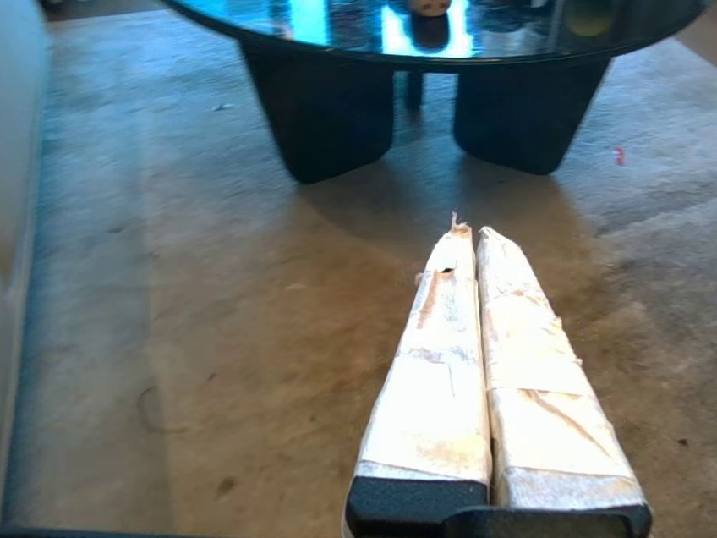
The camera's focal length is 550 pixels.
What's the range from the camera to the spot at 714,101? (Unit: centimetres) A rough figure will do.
133 centimetres.

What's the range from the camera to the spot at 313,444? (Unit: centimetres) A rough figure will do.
78 centimetres.

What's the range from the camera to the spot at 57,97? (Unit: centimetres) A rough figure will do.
142 centimetres.

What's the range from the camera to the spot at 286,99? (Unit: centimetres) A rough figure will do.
98 centimetres.

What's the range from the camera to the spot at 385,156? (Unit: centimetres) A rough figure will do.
121 centimetres.

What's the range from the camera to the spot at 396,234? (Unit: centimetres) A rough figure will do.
105 centimetres.

